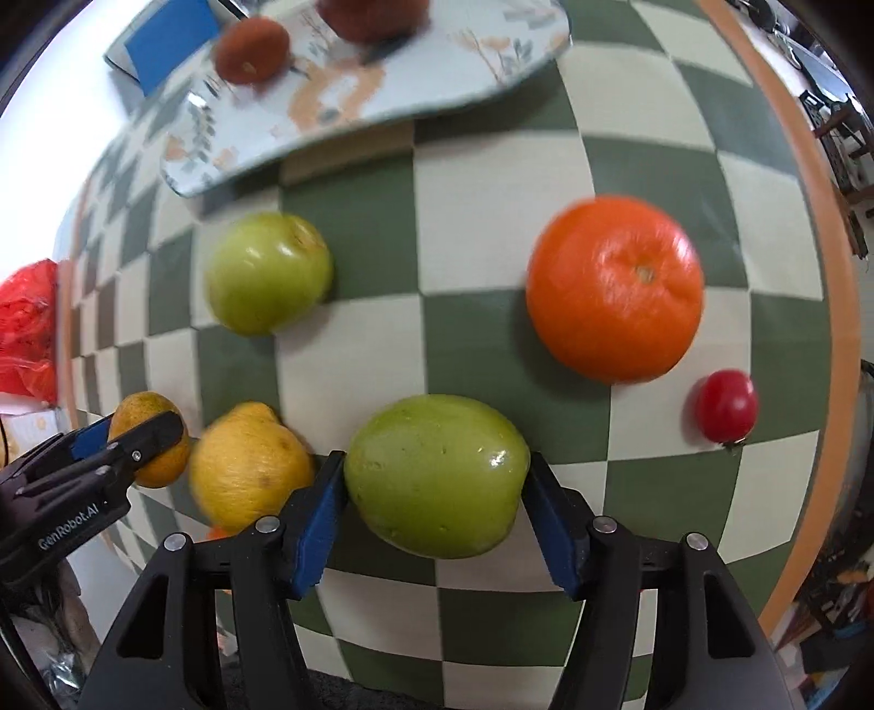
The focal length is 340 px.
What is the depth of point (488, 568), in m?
0.145
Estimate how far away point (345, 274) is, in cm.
14.8
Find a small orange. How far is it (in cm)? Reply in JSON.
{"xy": [614, 289], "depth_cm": 8.3}
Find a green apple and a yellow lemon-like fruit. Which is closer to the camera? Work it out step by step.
Green apple: at (435, 472), depth ≈ 9.3 cm
Yellow lemon-like fruit: at (247, 462), depth ≈ 11.7 cm
Comparison: 9.3 < 11.7
Closer: green apple
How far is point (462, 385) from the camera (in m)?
0.140
